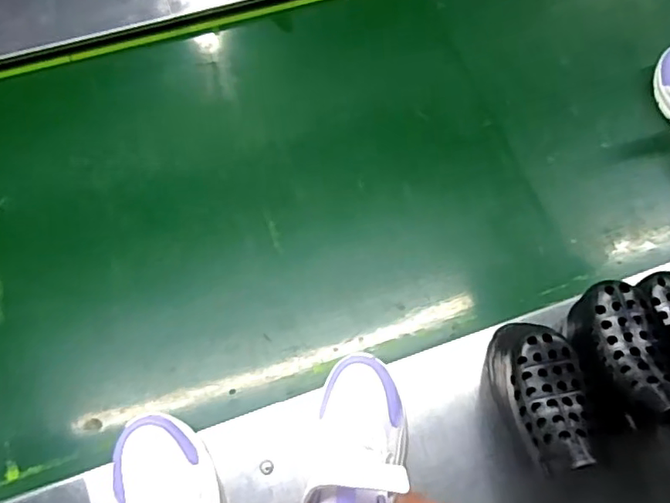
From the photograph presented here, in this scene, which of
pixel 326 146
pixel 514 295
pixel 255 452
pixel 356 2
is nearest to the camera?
pixel 255 452

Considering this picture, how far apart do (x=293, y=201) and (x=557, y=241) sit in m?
0.34

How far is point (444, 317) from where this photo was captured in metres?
0.66

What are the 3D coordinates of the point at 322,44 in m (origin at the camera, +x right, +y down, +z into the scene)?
(-0.019, -0.307, 0.818)

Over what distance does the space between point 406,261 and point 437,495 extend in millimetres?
261

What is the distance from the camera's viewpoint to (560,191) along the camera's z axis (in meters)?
0.73

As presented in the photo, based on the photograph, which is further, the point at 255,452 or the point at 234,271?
the point at 234,271

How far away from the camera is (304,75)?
0.80 m

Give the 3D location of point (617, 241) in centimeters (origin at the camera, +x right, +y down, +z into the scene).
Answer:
(35.8, -1.4, 70.7)

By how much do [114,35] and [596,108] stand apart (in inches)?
27.48

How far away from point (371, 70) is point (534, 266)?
0.36 metres

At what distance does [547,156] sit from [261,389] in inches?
18.56

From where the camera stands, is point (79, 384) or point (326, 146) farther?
point (326, 146)

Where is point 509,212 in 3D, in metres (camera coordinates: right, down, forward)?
(0.225, -0.051, 0.718)

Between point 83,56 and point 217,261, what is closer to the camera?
point 217,261

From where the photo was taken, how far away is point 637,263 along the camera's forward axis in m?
0.70

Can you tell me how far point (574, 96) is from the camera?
0.77 metres

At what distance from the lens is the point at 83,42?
817 mm

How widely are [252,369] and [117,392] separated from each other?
14.9 centimetres

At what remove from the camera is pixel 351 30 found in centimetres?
82.9

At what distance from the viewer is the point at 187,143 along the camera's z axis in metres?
0.76

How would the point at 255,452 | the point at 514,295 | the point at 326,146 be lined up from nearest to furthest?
the point at 255,452, the point at 514,295, the point at 326,146

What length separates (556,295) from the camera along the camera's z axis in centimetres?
68.3
